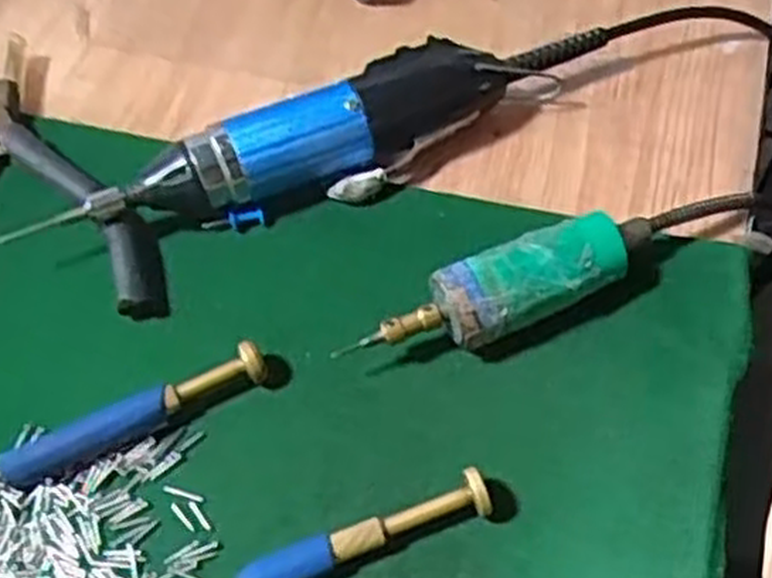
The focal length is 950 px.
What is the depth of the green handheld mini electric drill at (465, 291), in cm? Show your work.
Endpoints: (334, 354), (625, 228)
True size: about 10.9 cm
Apparent size = sqrt((625 - 334)^2 + (354 - 228)^2) = 317 px
Depth = focal length * true size / apparent size = 950 * 10.9 / 317 = 32.7 cm
